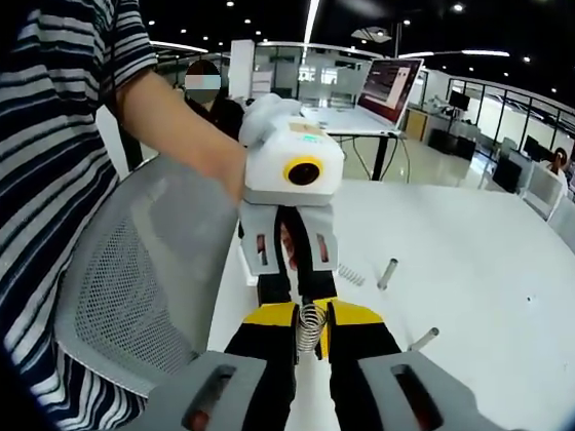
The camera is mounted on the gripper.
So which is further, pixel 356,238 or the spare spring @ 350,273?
Pixel 356,238.
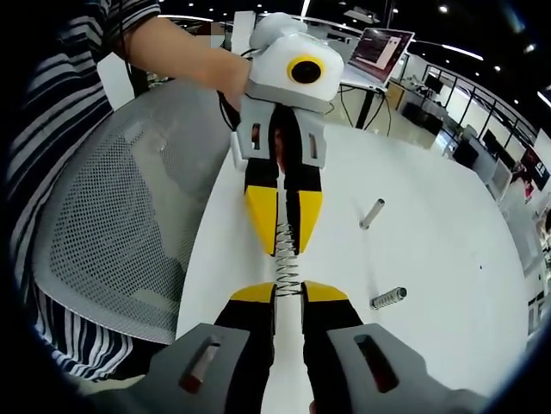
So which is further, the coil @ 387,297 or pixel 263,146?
The coil @ 387,297.
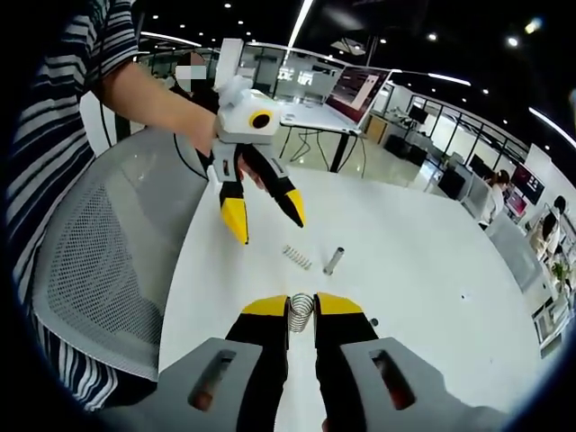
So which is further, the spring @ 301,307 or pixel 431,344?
Pixel 431,344.
